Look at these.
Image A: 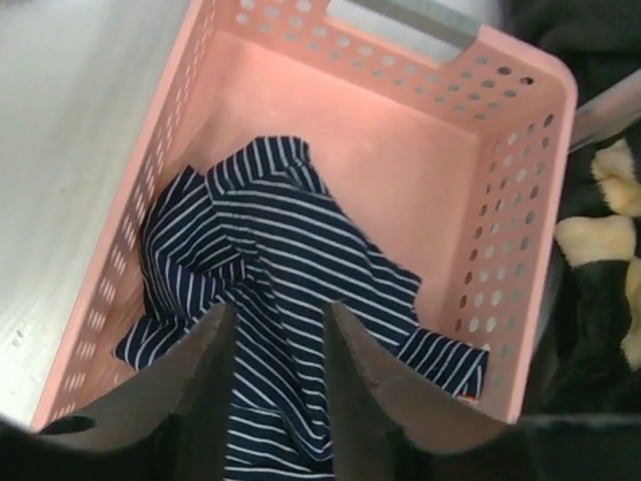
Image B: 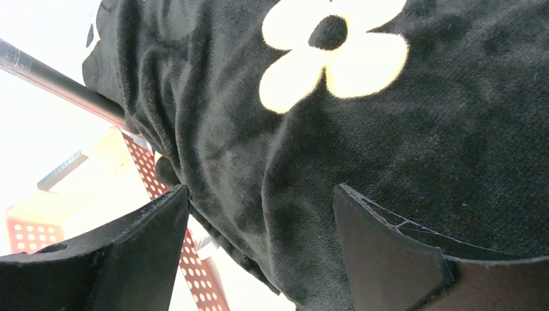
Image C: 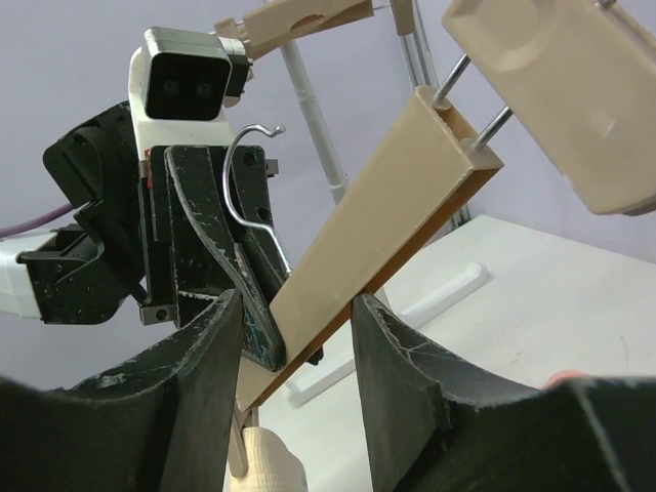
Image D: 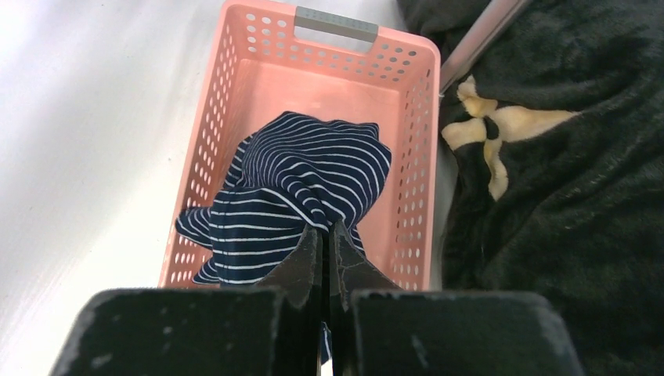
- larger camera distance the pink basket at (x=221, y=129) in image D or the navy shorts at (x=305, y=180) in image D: pink basket
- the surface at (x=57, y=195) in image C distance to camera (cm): 65.9
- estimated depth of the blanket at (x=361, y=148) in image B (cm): 17.2
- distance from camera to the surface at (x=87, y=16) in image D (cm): 35.8
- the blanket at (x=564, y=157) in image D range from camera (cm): 24.6
